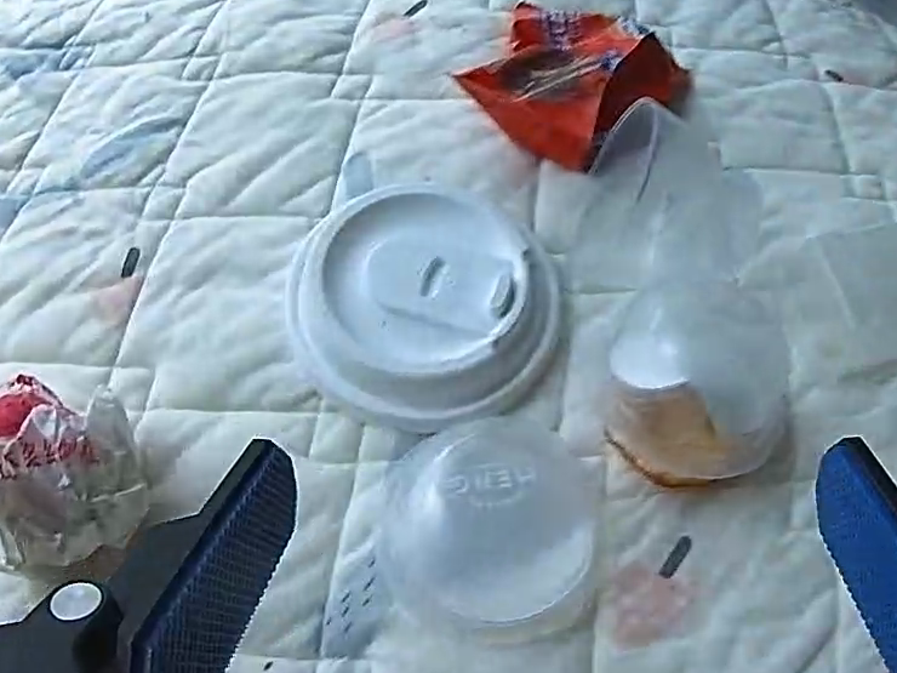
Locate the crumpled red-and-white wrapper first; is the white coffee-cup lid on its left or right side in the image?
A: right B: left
A

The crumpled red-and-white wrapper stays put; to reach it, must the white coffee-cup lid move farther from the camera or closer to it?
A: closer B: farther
A

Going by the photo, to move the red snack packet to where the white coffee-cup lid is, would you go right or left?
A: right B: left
B

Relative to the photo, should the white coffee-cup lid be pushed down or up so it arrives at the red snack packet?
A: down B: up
B

